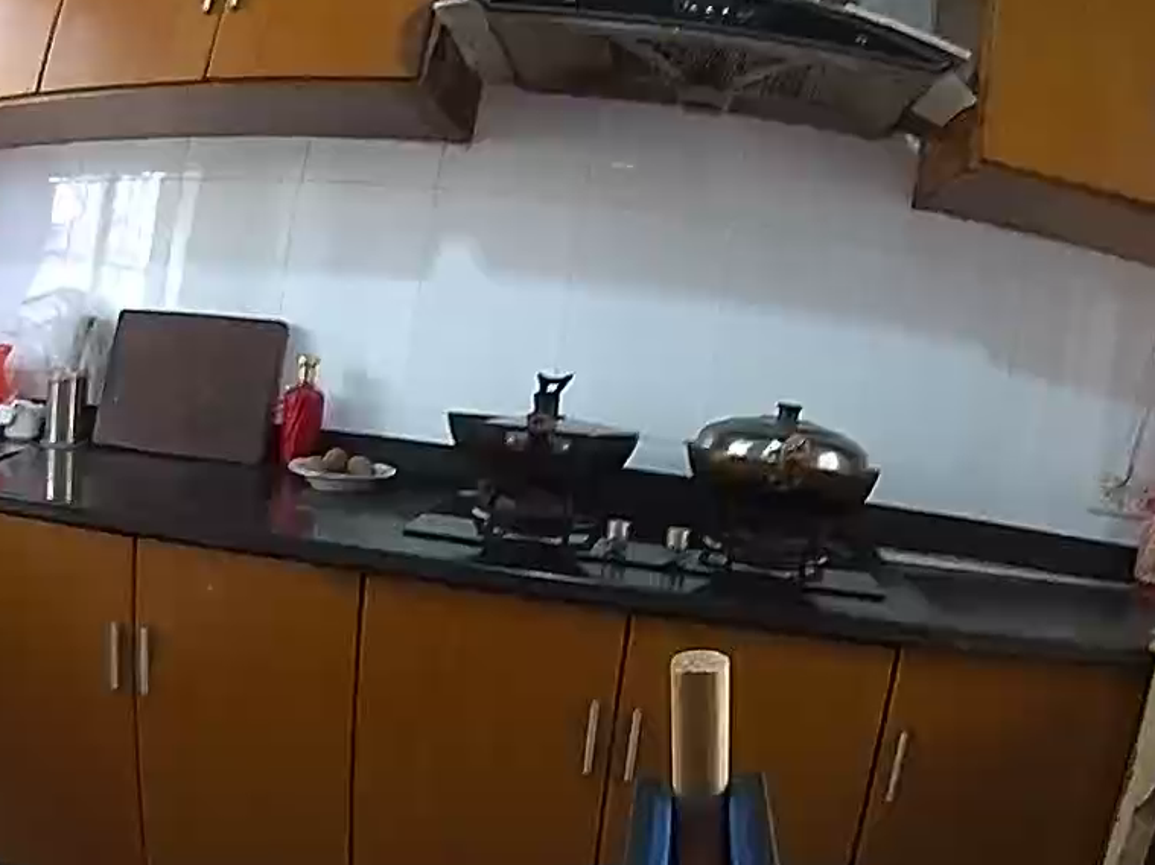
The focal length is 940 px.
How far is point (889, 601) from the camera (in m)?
1.333
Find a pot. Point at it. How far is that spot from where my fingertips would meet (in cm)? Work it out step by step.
Where the fingertips would meet: at (701, 813), depth ≈ 13.1 cm
Pot: at (778, 462), depth ≈ 138.0 cm
Forward = object depth − fingertip depth = 138.0 − 13.1 = 124.9 cm
Right of the fingertips ≈ 11.0 cm
Down from the fingertips ≈ -19.1 cm
Straight-line distance = √(forward² + right² + down²) = √(124.9² + 11.0² + (-19.1)²) = 126.8 cm
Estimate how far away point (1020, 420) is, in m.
1.752
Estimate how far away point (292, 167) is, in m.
1.615
